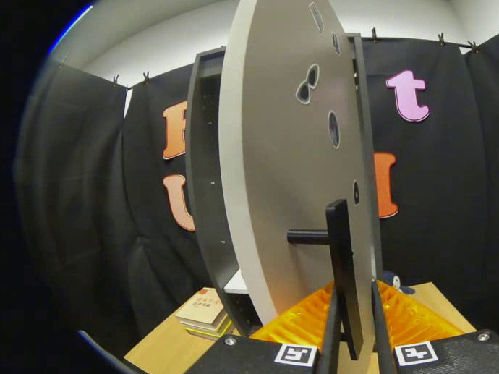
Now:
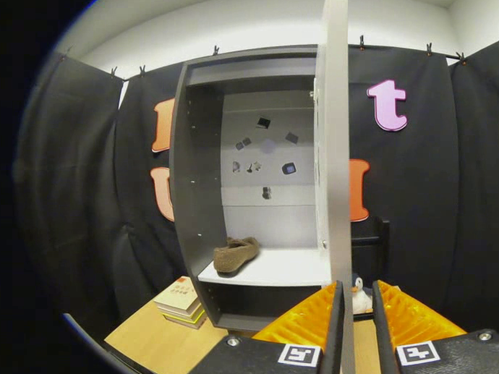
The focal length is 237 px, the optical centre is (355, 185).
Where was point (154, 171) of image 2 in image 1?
[167, 180]
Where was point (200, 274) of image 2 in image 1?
[226, 285]
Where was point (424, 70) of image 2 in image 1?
[439, 60]
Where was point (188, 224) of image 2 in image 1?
[210, 231]
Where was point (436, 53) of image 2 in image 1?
[448, 42]
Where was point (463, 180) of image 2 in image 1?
[489, 168]
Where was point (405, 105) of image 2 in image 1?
[425, 94]
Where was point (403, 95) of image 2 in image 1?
[422, 84]
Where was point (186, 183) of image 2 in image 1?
[206, 184]
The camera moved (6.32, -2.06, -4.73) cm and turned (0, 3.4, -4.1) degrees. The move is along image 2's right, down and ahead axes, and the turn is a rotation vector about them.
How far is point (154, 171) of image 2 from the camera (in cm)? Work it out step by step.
In image 1: (167, 180)
Lens distortion: too large to triangulate
Depth ≈ 79.5 cm
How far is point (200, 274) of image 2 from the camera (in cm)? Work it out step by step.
In image 1: (226, 285)
Lens distortion: too large to triangulate
Depth ≈ 46.2 cm
